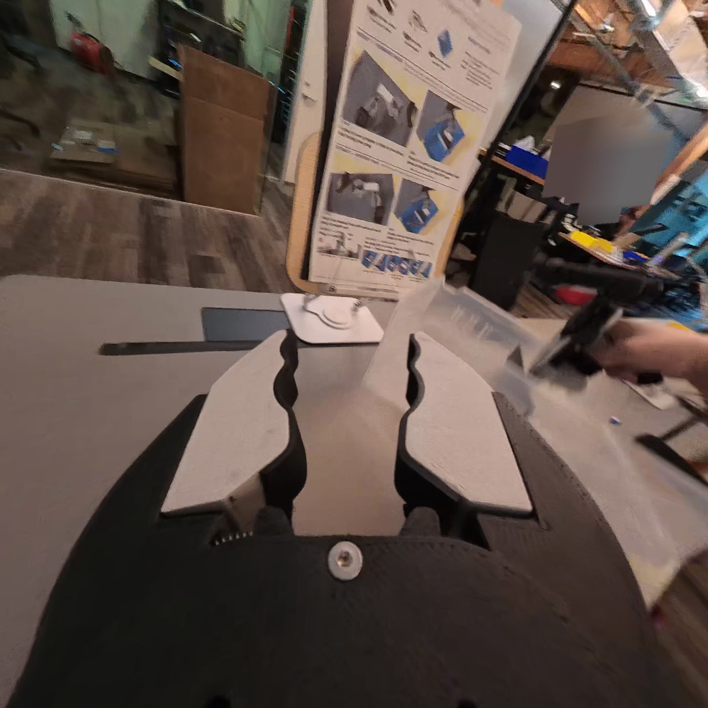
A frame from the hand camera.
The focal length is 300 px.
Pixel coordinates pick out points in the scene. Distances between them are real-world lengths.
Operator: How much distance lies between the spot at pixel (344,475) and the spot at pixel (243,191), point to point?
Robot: I'd say 2747 mm.
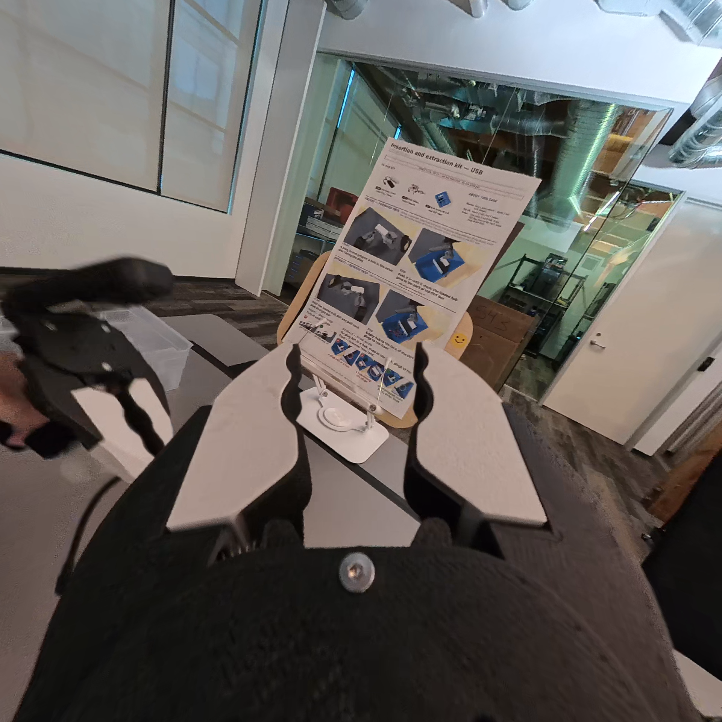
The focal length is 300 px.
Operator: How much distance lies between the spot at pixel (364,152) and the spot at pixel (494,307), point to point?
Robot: I'd say 3543 mm.
